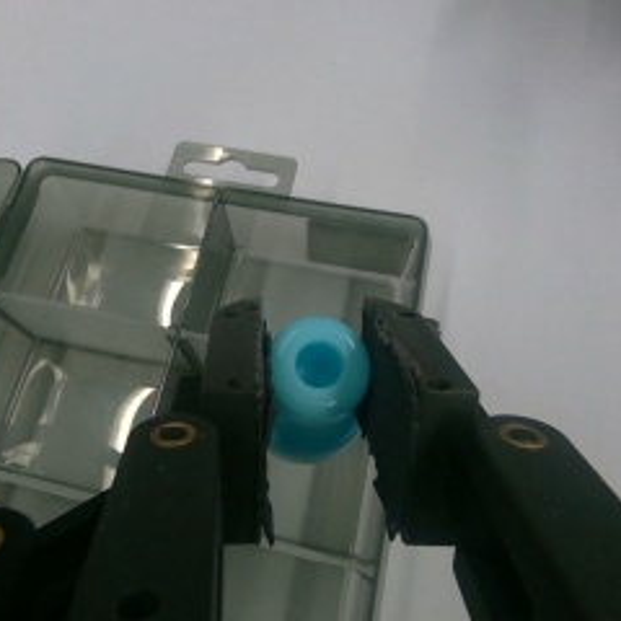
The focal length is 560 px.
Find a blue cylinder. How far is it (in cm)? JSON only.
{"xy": [319, 353], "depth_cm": 10.1}
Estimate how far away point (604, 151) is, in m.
0.222
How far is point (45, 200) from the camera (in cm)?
19.7
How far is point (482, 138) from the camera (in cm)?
22.7
